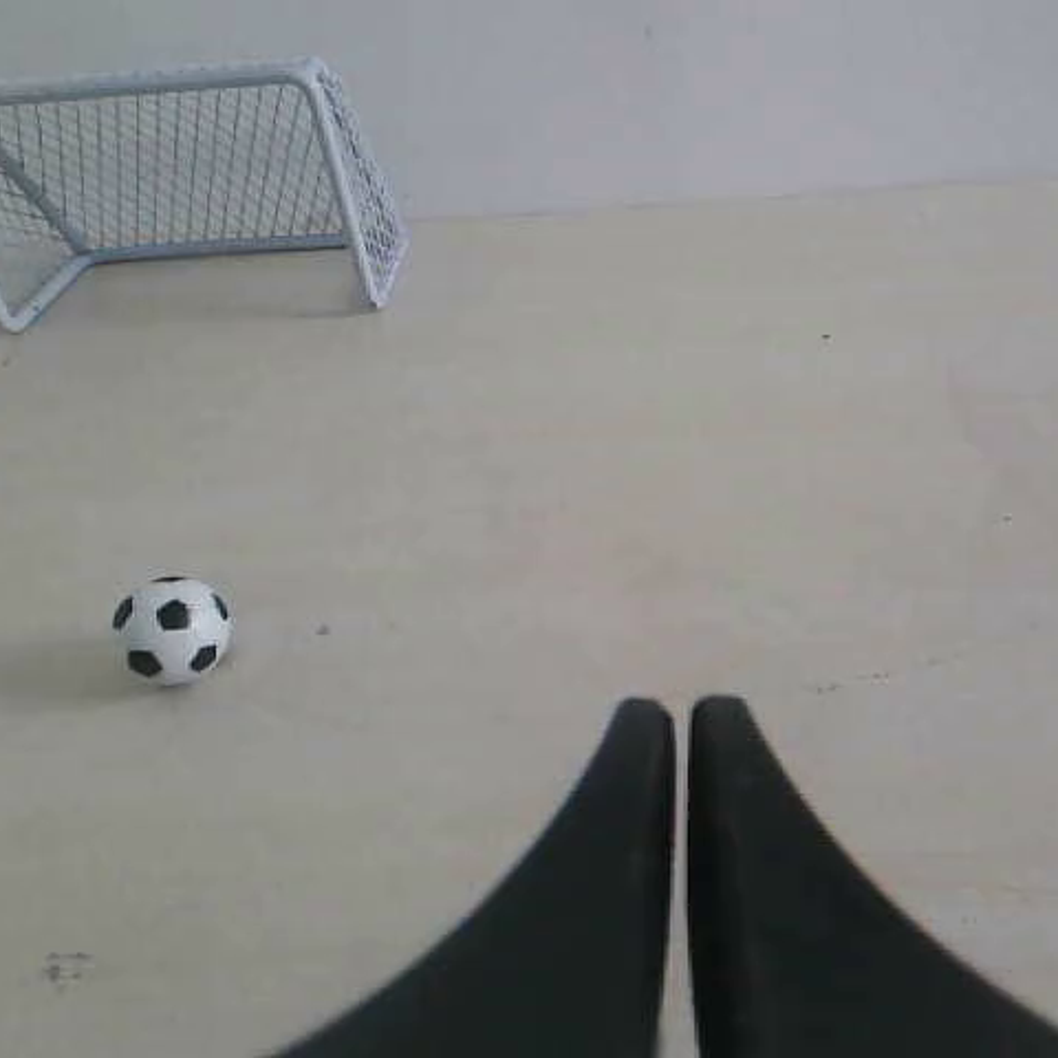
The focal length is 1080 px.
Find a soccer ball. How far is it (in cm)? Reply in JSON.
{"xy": [173, 622], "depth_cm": 34.8}
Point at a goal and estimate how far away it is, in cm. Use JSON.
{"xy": [232, 159], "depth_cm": 63.1}
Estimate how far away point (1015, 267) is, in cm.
57.5
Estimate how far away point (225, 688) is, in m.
0.366
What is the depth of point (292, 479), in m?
0.463
